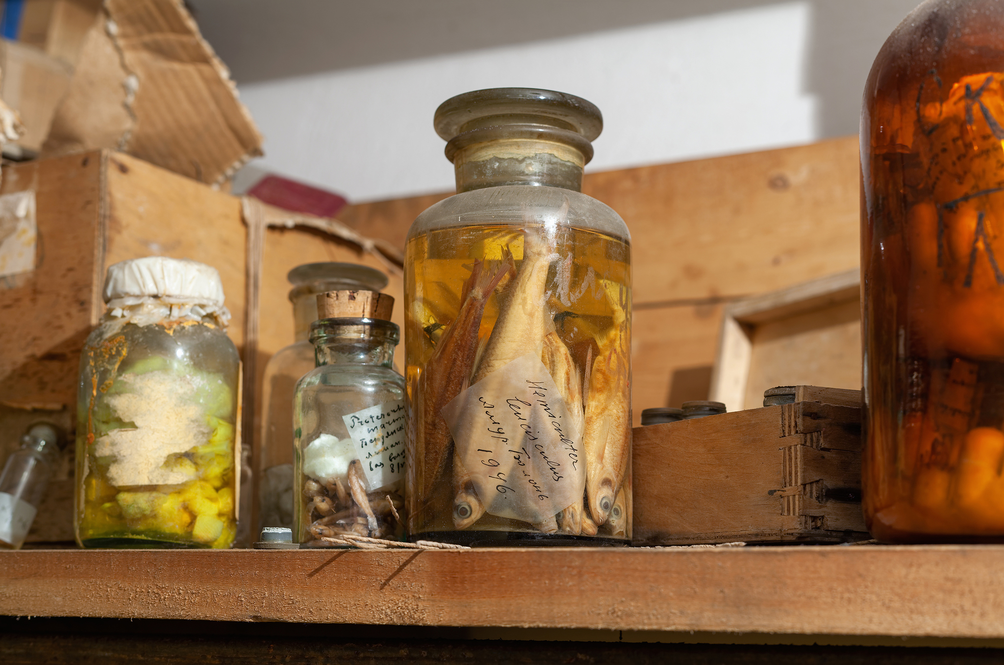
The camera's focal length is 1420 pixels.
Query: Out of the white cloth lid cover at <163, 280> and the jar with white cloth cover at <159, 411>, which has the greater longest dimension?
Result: jar with white cloth cover
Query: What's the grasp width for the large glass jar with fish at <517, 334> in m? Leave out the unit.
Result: 0.109
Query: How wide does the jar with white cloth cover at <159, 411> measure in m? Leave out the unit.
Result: 0.089
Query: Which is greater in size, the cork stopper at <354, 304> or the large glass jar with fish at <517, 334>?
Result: large glass jar with fish
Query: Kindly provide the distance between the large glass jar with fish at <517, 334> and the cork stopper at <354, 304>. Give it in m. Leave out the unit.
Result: 0.117
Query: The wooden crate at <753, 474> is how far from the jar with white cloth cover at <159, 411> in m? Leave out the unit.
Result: 0.323
